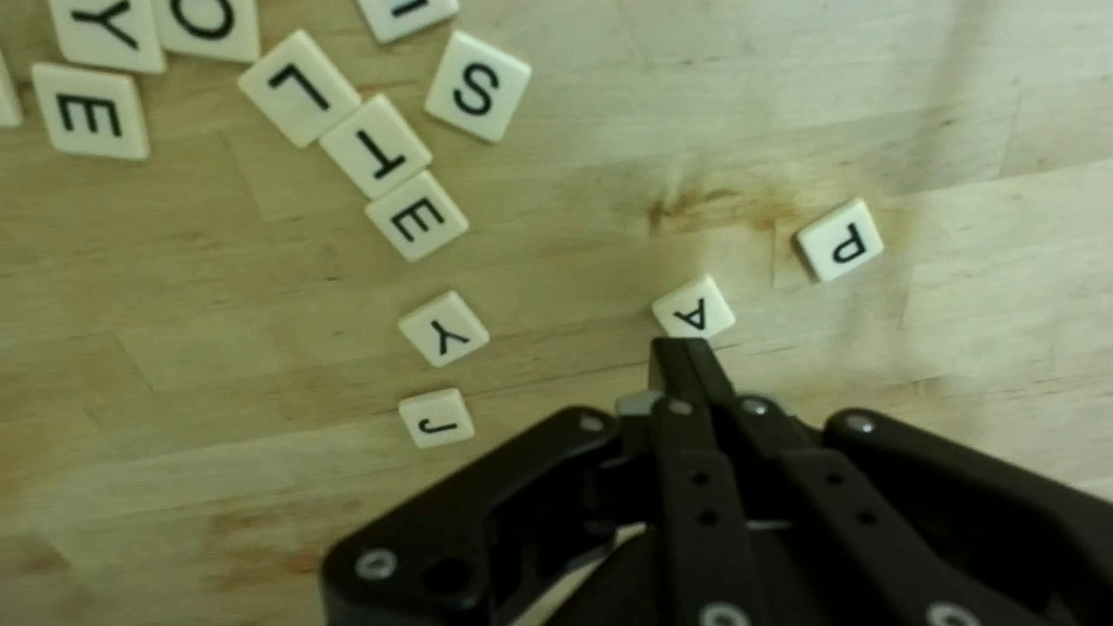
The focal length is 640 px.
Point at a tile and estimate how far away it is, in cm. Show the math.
Location: (695, 309)
Endpoints: (662, 330), (724, 296)
Apparent size = √((724 - 662)² + (330 - 296)²) = 71 px
True size ≈ 2.0 cm
Distance = focal length · true size / apparent size = 640 · 2.0 / 71 = 18.0 cm
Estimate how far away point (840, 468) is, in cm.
10.0
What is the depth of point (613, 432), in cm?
12.0
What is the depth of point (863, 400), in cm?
21.4
